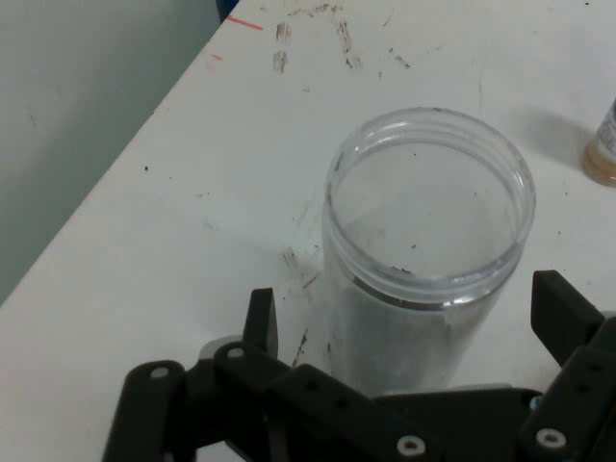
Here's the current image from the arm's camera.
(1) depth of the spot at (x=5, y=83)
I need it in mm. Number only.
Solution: 469
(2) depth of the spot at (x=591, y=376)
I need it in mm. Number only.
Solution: 112
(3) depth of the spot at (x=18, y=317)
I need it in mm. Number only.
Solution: 346
